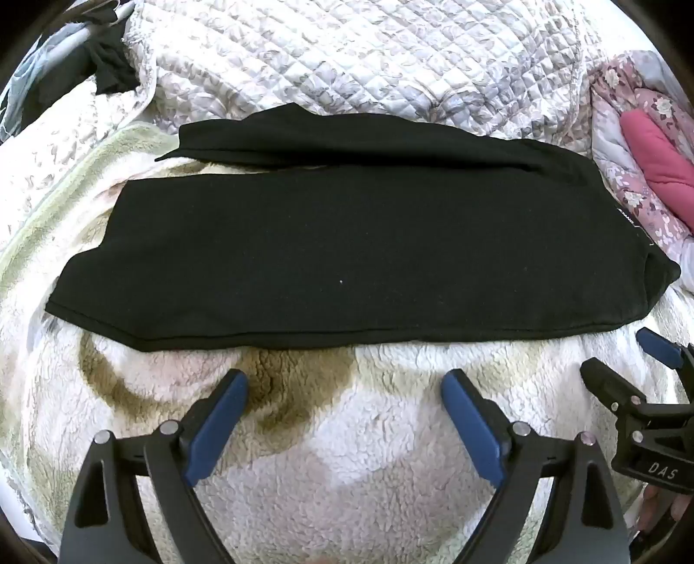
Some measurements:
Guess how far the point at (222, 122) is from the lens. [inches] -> Looks like 8.6 inches.
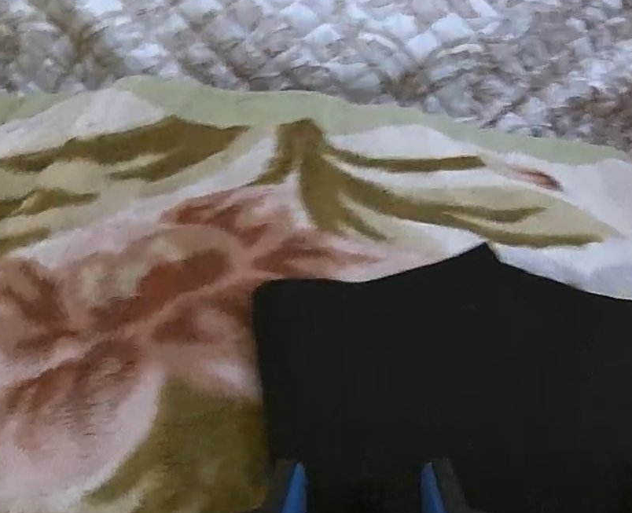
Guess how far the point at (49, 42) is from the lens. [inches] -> Looks like 15.2 inches.
